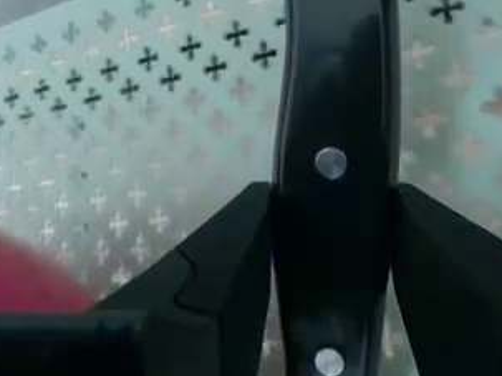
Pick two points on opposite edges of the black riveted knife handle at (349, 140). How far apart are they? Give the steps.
True size ≈ 2.2 cm
Opposite edges: (276, 142), (398, 140)
Size in the image = sqrt((398 - 276)^2 + (142 - 140)^2) = 122 px
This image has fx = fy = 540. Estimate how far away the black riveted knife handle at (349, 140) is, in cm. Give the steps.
Distance from the camera = focal length * true size / size in the image = 540 * 2.2 / 122 = 9.7 cm
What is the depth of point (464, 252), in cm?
7.5
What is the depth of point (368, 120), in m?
0.096
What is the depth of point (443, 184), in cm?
12.3
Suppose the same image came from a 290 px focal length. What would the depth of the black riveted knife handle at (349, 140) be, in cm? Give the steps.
Distance from the camera = focal length * true size / size in the image = 290 * 2.2 / 122 = 5.2 cm
